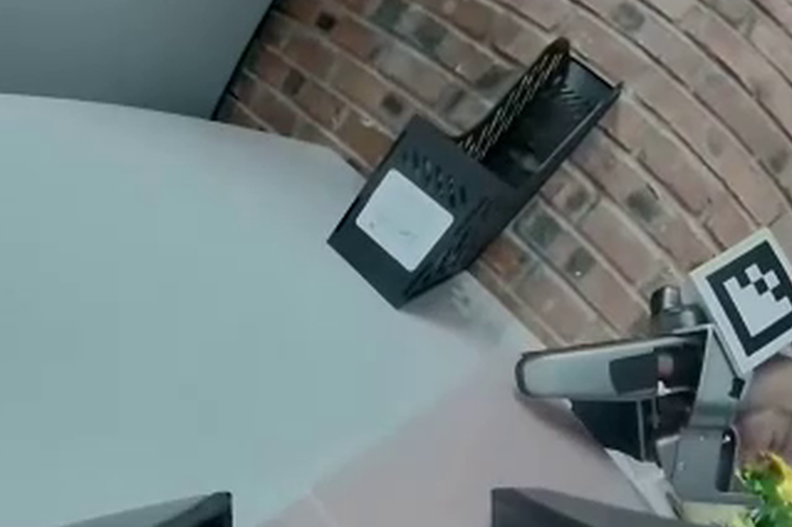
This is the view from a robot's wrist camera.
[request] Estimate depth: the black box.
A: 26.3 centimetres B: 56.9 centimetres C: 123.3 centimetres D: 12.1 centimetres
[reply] A
